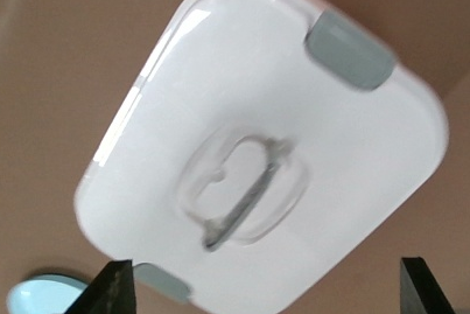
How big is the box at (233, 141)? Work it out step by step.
True size ≈ 24.0 cm
Edges: (139, 73), (365, 237)
Apparent size = √((365 - 139)² + (237 - 73)²) = 279 px
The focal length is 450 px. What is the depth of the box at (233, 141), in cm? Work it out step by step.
Distance from the camera = focal length × true size / apparent size = 450 × 24.0 / 279 = 38.7 cm
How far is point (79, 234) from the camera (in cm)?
67.2
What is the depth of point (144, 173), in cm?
39.9
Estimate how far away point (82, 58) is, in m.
0.532
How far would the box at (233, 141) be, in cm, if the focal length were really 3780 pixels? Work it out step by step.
Distance from the camera = focal length × true size / apparent size = 3780 × 24.0 / 279 = 325.2 cm
